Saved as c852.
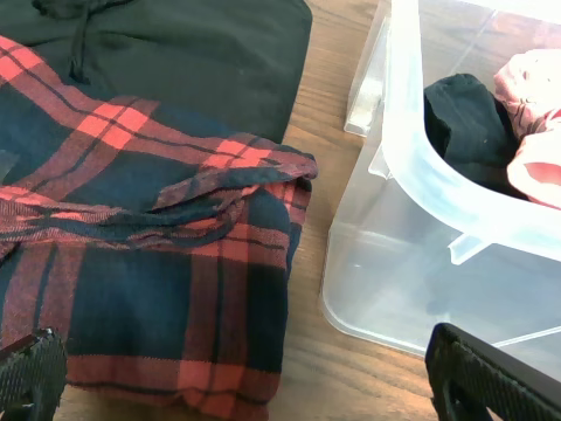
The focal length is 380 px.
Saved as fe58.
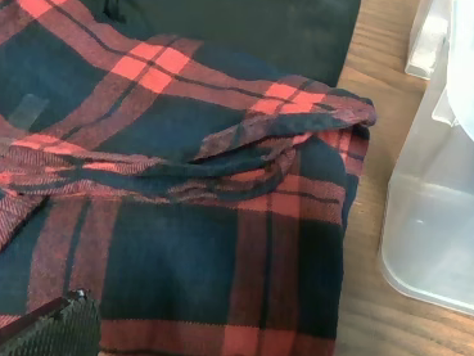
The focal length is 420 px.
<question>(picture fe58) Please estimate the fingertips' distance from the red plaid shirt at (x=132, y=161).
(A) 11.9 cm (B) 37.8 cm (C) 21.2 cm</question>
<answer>(A) 11.9 cm</answer>
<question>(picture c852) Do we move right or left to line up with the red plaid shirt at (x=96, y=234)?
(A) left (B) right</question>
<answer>(A) left</answer>
